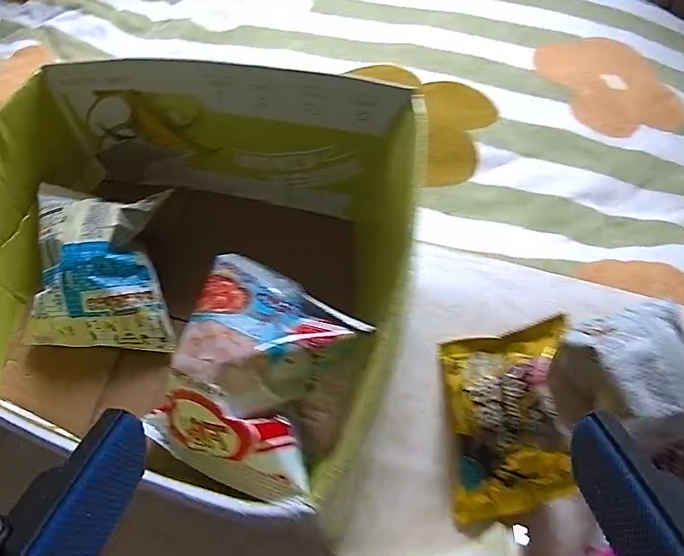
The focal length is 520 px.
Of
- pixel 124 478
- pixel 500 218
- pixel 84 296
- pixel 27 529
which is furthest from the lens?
pixel 500 218

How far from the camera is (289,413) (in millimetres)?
266

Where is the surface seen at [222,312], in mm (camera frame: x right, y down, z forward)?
(-66, 19, 280)

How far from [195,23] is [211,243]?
712 millimetres

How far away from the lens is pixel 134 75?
341 mm

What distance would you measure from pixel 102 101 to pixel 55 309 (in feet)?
0.554

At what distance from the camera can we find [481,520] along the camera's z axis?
0.272 m

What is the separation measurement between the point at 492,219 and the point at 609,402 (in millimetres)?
397

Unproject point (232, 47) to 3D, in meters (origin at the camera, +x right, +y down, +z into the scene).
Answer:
(-0.196, -0.408, 0.844)

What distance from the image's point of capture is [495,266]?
379 mm

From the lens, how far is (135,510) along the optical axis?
0.285m

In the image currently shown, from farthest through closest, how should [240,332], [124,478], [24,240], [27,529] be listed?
[24,240] > [240,332] > [124,478] > [27,529]

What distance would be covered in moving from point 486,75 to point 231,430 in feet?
2.397

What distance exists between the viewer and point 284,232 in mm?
387

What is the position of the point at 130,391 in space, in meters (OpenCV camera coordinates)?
(-0.141, 0.076, 0.323)

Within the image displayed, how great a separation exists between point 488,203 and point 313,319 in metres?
0.435

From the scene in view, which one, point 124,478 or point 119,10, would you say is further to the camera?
point 119,10

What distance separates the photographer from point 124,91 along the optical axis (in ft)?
1.160

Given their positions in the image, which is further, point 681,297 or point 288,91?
point 681,297

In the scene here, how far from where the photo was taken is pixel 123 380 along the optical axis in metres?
0.327

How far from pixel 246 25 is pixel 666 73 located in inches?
31.41

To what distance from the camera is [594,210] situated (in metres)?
0.636

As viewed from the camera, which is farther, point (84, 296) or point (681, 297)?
point (681, 297)
